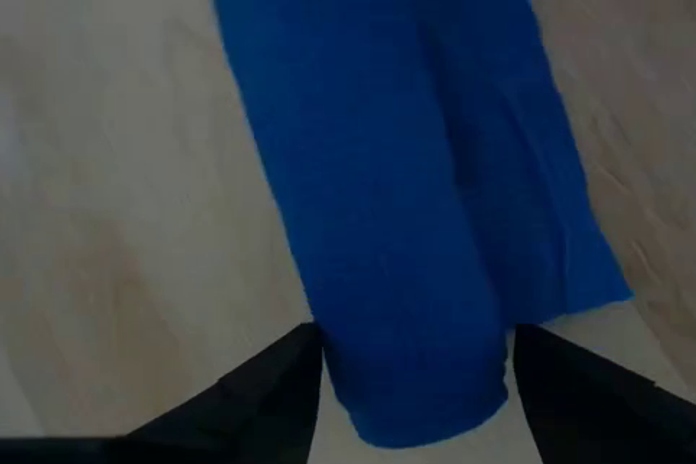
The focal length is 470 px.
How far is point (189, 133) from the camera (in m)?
0.152
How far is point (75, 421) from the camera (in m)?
0.184
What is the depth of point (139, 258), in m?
0.164
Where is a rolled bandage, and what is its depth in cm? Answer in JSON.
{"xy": [412, 391], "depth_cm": 9.6}
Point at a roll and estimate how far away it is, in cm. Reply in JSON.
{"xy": [405, 260], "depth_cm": 9.3}
